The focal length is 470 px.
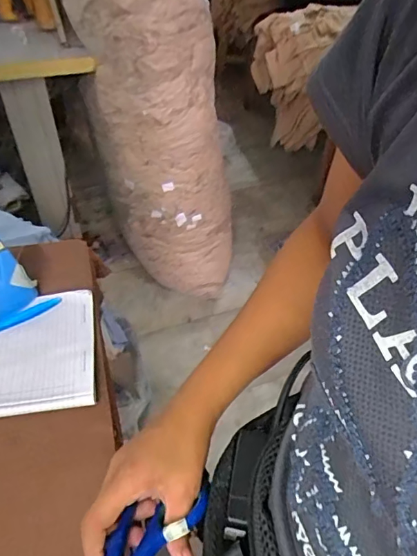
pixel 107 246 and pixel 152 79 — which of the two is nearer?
pixel 152 79

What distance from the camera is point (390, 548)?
218 millimetres

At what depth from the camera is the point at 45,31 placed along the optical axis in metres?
1.293

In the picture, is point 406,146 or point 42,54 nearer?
point 406,146

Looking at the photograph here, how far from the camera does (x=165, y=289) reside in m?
1.676

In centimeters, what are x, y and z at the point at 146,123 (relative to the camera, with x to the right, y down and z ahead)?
(-15.6, -39.3, 123.9)

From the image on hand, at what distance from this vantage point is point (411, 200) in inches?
7.67

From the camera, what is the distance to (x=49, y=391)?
0.476 metres

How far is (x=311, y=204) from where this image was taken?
86.61 inches

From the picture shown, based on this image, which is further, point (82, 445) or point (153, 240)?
point (153, 240)

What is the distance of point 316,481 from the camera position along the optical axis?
0.853ft

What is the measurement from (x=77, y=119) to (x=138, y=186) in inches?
21.56

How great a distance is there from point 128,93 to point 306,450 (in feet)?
3.569

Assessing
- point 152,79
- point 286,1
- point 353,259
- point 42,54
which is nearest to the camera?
point 353,259

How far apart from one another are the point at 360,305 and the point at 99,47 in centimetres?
114.6

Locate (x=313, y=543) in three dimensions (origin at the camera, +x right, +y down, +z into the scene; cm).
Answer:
(5.9, 15.0, 25.1)

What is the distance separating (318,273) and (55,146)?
5.204ft

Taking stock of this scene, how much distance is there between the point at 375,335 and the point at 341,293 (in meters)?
0.027

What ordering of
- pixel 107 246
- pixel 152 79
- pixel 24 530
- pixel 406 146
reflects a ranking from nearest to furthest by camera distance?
1. pixel 406 146
2. pixel 24 530
3. pixel 152 79
4. pixel 107 246

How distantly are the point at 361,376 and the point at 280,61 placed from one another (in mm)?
1764

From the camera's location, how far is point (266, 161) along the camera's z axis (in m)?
2.126

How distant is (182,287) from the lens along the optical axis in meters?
1.650

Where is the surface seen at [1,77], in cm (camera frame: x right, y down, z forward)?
(-47.8, -46.3, 114.7)
